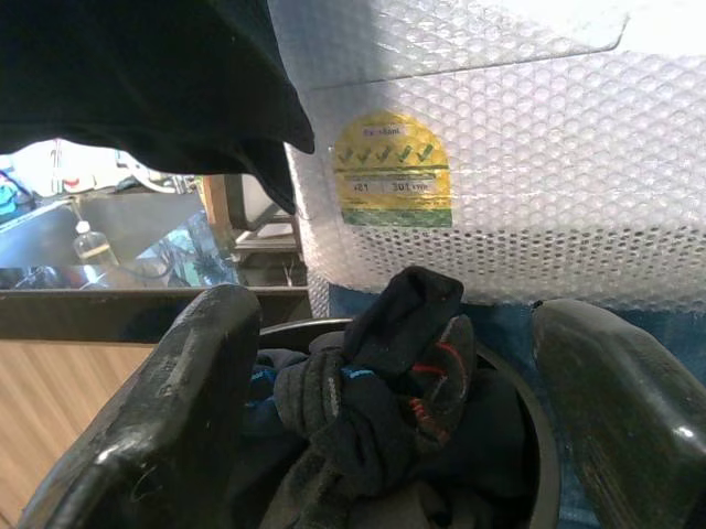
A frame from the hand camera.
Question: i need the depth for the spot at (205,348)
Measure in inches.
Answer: 2.7

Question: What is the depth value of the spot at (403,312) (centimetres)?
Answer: 24.9

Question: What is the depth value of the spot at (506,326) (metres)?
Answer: 0.348

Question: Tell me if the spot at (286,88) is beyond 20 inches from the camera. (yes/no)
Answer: No

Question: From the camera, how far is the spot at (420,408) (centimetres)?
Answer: 22.3

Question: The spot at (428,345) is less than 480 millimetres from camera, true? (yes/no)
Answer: Yes

